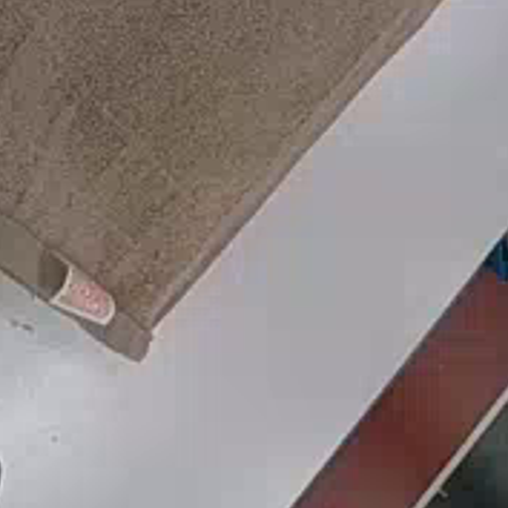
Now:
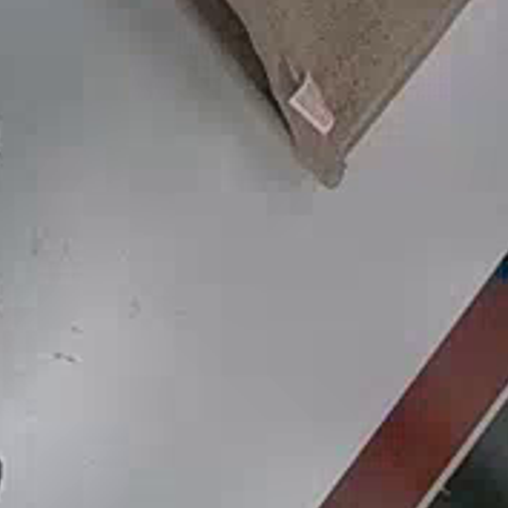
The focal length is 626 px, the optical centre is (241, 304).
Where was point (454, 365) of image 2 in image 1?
[454, 366]
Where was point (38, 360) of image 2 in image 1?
out of view
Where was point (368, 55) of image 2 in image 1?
[348, 19]
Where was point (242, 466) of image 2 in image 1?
[216, 450]
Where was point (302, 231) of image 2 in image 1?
[279, 205]
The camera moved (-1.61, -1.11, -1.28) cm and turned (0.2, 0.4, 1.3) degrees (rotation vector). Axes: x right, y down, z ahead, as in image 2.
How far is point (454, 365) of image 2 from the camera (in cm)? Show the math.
Match in image 1: (454, 366)
Lens distortion: small
With the camera's turn undone = (454, 366) rotated by (-0.2, -0.4, -1.3) degrees = (451, 363)
Shift in x = 451 − 454 = -3 px, too small to triangulate
Estimated depth ≈ 238.6 cm
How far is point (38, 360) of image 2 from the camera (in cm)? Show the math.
Match in image 1: out of view, so can't triangulate
Estimated depth ≈ 26.8 cm
